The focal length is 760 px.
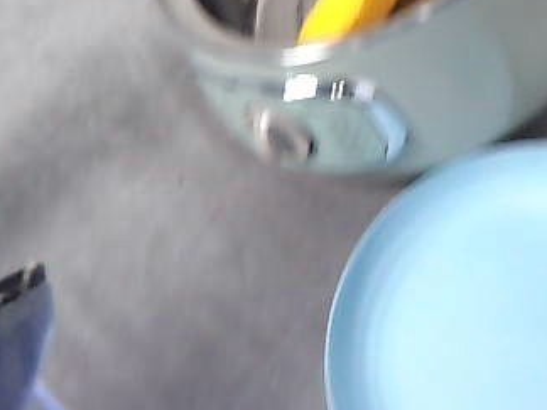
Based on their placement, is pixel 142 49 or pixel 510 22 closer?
pixel 510 22

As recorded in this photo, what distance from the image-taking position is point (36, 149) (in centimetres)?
60.9

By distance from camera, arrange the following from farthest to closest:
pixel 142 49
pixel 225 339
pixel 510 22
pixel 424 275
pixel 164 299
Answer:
pixel 142 49 > pixel 164 299 > pixel 225 339 > pixel 424 275 > pixel 510 22

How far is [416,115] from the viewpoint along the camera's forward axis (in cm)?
37.3

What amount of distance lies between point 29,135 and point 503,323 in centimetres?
40.7

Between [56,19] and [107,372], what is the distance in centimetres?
34.9

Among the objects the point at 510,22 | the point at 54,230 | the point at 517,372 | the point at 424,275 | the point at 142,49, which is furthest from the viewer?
the point at 142,49

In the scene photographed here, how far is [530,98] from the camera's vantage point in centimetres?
39.0

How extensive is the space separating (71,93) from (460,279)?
36.7 centimetres

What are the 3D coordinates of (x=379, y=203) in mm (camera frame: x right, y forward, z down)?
(63, 450, -1)

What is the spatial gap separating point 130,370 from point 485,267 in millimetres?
219

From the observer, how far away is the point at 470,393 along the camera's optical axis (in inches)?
14.65

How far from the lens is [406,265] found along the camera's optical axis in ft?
1.365

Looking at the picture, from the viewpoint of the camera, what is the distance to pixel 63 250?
1.783ft

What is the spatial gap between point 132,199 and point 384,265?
203mm

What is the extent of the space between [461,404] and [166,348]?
18.2 cm

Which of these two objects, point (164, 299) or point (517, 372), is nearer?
point (517, 372)

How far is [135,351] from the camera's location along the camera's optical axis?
47.7 cm

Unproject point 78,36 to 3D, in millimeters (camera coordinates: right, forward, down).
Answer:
(-167, 657, -146)

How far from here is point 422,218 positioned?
0.418 metres

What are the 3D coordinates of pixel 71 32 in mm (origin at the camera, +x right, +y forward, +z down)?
(-175, 663, -150)

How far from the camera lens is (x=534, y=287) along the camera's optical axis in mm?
382

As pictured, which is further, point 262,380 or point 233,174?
point 233,174
